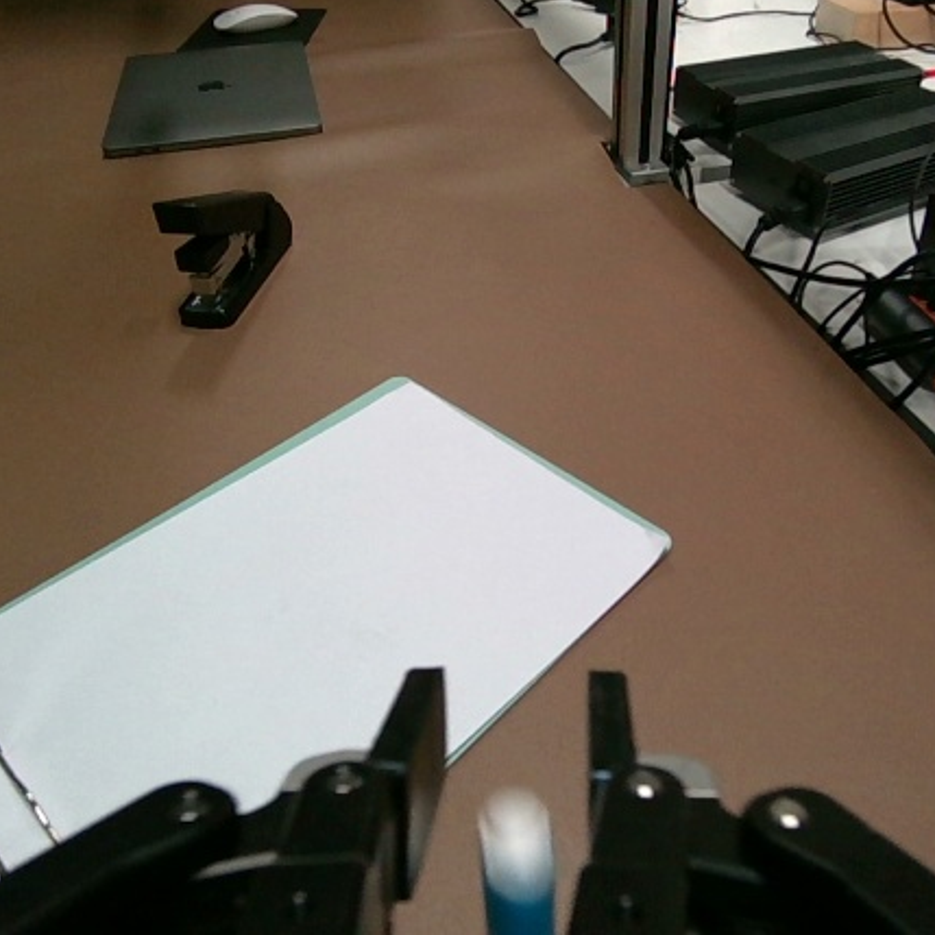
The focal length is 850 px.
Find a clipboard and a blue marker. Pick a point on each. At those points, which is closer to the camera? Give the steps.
Clipboard: pixel (234, 641), depth ≈ 39.0 cm
Blue marker: pixel (515, 824), depth ≈ 13.2 cm
Depths: 13.2 < 39.0
Closer: blue marker
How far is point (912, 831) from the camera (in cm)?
32.7
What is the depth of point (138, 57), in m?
1.035
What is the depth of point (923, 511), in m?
0.462
